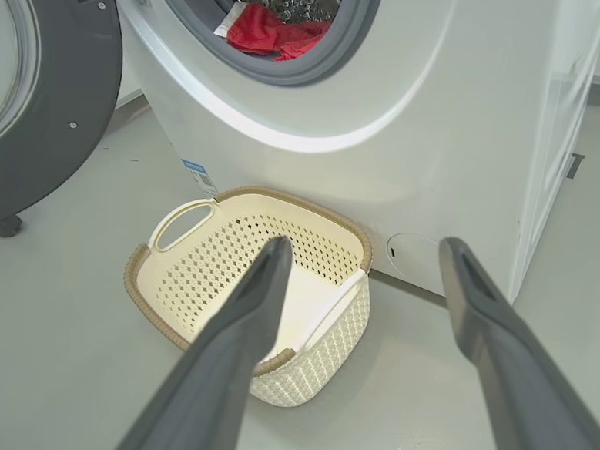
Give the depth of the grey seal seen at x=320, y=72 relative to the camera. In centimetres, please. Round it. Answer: It's 40 cm away.
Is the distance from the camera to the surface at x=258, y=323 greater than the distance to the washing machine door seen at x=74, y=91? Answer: No.
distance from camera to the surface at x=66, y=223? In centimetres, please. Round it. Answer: Its depth is about 94 cm.
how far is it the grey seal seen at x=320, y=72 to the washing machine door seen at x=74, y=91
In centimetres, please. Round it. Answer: Around 30 cm, point to point.
